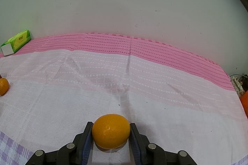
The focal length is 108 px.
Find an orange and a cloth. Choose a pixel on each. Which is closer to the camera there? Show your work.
Orange: pixel (111, 131), depth: about 9.4 cm
Cloth: pixel (146, 88), depth: about 17.3 cm
Compare the depths: 9.4 < 17.3
Closer to the camera: orange
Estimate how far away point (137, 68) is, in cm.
20.7
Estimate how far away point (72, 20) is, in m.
0.302
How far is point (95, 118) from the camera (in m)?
0.134
